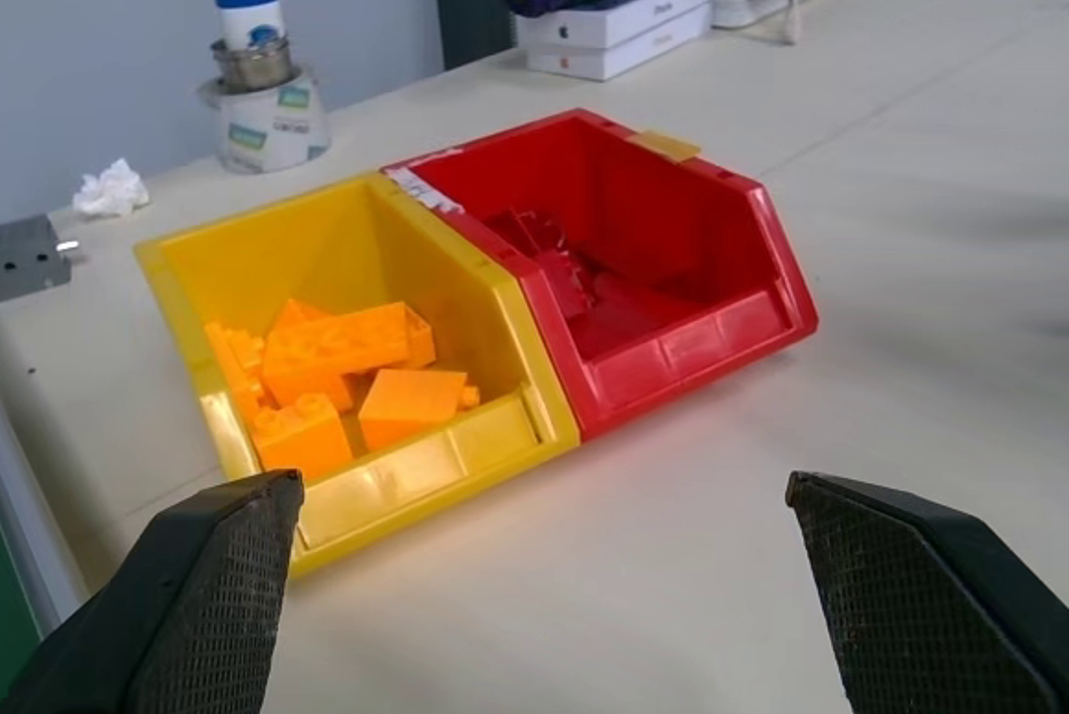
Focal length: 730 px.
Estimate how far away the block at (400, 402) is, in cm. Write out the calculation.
True span ≈ 4.4 cm
Endpoints: (360, 418), (465, 377)
Span in the image = √((465 − 360)² + (418 − 377)²) = 113 px
Depth = focal length × true span / span in the image = 730 × 4.4 / 113 = 28.4 cm
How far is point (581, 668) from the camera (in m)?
0.222
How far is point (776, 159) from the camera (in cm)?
48.7
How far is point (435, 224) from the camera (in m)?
0.301
